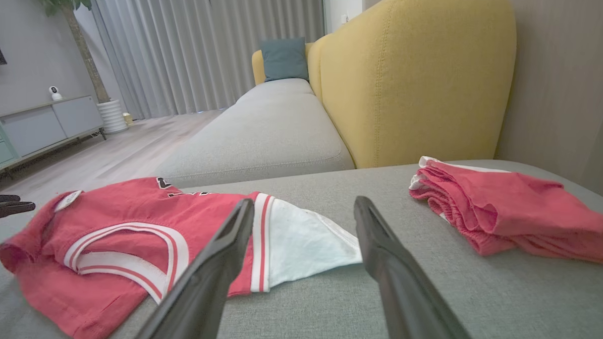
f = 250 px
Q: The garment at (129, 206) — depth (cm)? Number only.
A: 29.2
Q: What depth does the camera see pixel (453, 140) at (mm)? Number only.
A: 553
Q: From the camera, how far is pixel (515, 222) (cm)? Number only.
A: 20.1
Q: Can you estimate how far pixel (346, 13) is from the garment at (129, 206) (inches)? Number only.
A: 90.4
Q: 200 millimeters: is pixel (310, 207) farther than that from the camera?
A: yes
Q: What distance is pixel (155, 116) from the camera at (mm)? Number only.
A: 3805
